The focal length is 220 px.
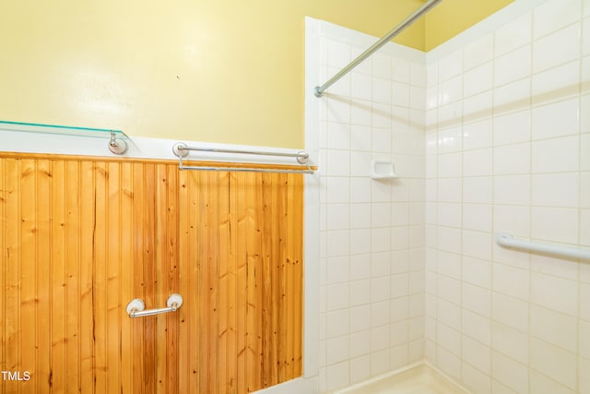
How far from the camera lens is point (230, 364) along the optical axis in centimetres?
105

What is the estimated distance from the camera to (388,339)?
1.36m

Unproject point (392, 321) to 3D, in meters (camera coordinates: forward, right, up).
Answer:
(1.37, 0.59, -0.76)

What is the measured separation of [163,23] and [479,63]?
1.56 m

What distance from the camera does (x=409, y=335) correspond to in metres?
1.42

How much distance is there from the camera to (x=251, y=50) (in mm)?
1081

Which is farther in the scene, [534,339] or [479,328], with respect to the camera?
[479,328]

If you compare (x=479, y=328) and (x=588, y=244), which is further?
(x=479, y=328)

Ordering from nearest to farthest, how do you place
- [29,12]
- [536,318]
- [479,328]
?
[29,12] → [536,318] → [479,328]

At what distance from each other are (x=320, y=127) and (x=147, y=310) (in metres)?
1.15

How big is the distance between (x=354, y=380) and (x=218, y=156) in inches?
56.0

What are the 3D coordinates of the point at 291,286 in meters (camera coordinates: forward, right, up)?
(1.16, -0.02, -0.46)

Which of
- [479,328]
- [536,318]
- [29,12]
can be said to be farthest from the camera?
[479,328]

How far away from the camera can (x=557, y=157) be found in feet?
3.06

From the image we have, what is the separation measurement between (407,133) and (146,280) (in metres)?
1.59

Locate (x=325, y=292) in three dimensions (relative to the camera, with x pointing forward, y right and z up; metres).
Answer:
(1.21, 0.17, -0.52)

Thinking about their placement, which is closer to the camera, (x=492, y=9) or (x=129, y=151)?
(x=129, y=151)

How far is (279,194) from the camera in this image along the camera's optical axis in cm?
113

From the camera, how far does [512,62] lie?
106 cm

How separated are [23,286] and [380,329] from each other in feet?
5.40

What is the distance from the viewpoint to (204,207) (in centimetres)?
101

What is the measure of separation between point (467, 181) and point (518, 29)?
2.38ft

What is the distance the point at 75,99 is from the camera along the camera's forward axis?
857 mm
